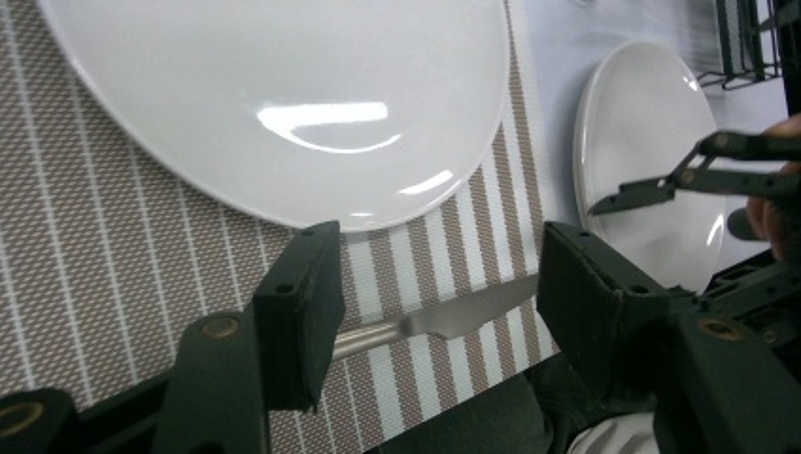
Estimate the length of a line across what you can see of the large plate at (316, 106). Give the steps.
Real span ≈ 17.2 cm
Edges: (112, 115), (499, 115)
Span in pixels = 499 - 112 = 387 px
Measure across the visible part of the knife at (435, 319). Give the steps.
Real span ≈ 1.7 cm
Edges: (432, 306), (441, 337)
Span in pixels = √((441 - 432)² + (337 - 306)²) = 32 px
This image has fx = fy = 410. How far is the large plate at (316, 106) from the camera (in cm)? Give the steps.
Distance from the camera = focal length × real span / span in pixels = 410 × 17.2 / 387 = 18.2 cm
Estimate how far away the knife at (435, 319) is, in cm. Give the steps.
Distance from the camera = focal length × real span / span in pixels = 410 × 1.7 / 32 = 21.8 cm
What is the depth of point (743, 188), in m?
0.20
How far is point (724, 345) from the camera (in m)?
0.06
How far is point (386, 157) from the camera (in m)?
0.20
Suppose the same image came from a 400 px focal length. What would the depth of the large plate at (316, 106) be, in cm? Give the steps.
Distance from the camera = focal length × real span / span in pixels = 400 × 17.2 / 387 = 17.8 cm
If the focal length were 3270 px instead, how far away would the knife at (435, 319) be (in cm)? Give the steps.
Distance from the camera = focal length × real span / span in pixels = 3270 × 1.7 / 32 = 173.7 cm
